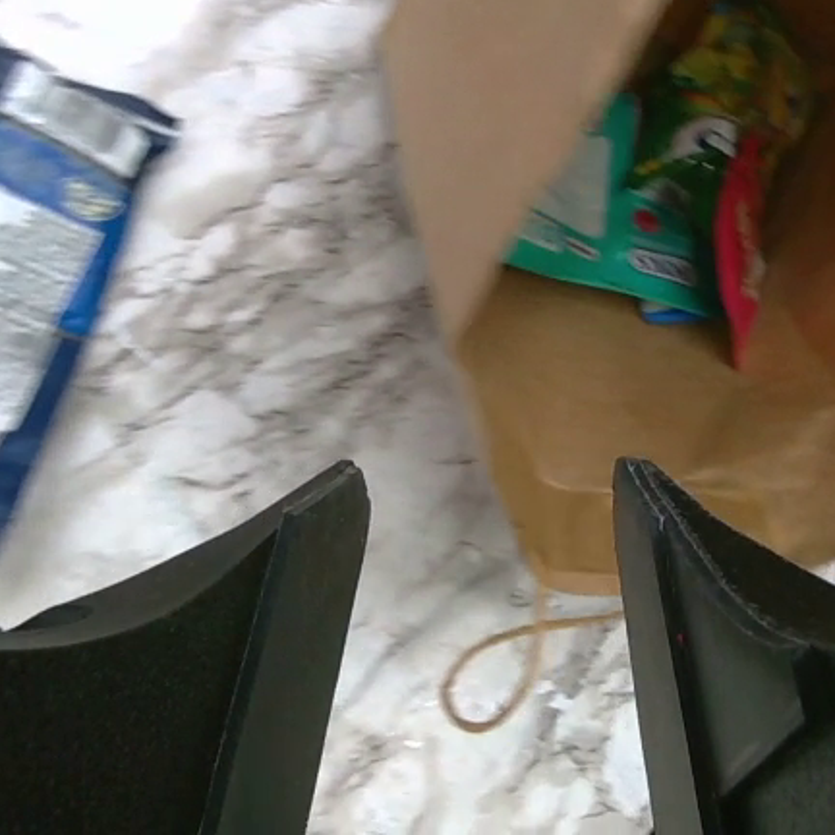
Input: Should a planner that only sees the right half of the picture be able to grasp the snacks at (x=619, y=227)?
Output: yes
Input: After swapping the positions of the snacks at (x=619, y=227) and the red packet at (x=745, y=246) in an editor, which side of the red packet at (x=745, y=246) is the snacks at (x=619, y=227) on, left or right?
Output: right
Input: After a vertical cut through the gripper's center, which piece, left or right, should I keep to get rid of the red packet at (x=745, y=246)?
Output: left
